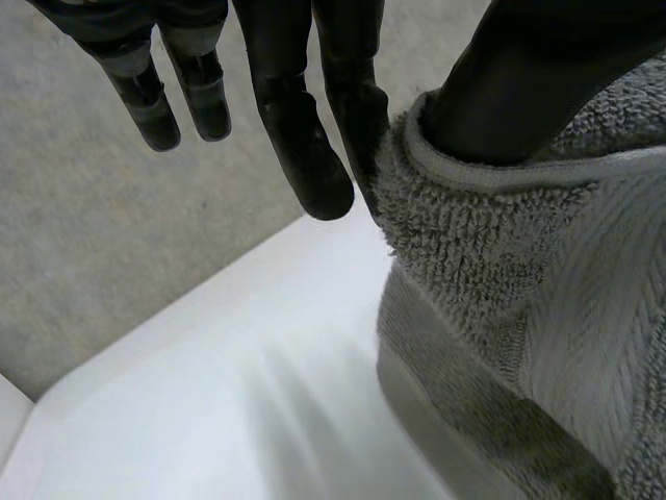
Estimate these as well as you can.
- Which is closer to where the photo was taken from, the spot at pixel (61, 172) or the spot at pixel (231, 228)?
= spot at pixel (61, 172)
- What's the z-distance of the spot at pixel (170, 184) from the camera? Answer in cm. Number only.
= 59.8
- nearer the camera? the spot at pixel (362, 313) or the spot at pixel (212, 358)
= spot at pixel (362, 313)
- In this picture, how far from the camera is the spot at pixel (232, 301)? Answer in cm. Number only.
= 51.5
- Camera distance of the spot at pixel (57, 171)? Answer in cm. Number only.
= 54.0
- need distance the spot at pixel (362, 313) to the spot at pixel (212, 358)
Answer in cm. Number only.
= 16.8
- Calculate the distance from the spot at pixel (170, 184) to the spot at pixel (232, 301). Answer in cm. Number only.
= 21.4
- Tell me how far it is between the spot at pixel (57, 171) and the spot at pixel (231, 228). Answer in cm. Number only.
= 24.3
